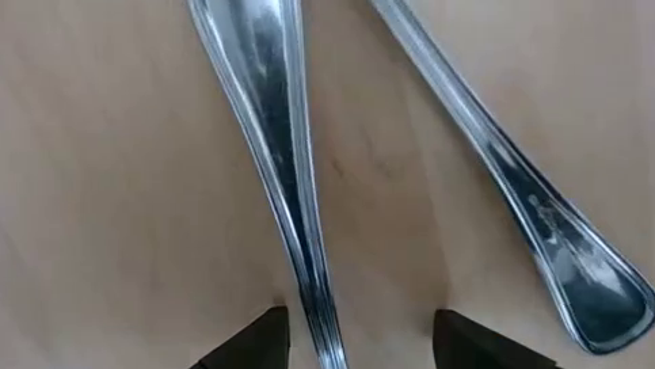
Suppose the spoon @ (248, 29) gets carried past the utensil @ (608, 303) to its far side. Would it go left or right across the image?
Right.
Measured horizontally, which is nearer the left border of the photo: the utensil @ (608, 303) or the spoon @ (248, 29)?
The spoon.
